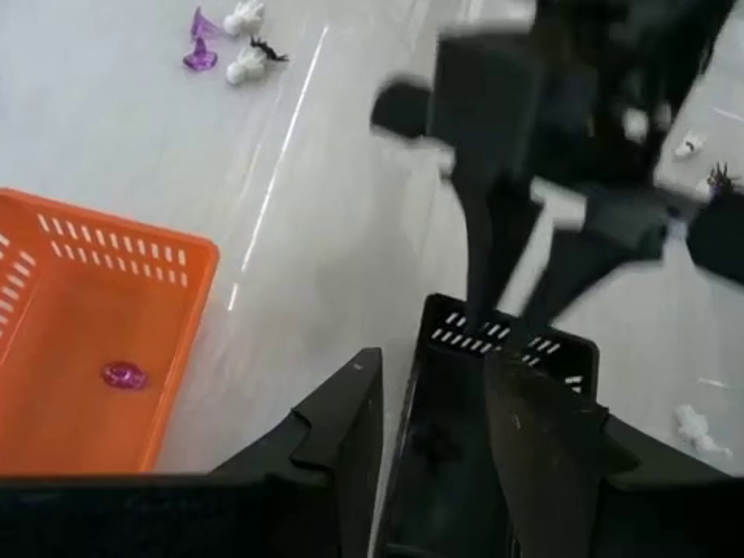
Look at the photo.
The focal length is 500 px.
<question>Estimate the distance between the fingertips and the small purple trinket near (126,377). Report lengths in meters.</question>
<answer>0.233 m</answer>
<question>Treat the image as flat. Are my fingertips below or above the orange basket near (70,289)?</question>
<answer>below</answer>
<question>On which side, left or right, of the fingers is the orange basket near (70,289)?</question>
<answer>left</answer>
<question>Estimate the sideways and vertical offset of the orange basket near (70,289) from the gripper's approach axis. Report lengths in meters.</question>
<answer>0.195 m to the left, 0.045 m down</answer>
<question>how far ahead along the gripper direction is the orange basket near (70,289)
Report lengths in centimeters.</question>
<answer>17.1 cm</answer>
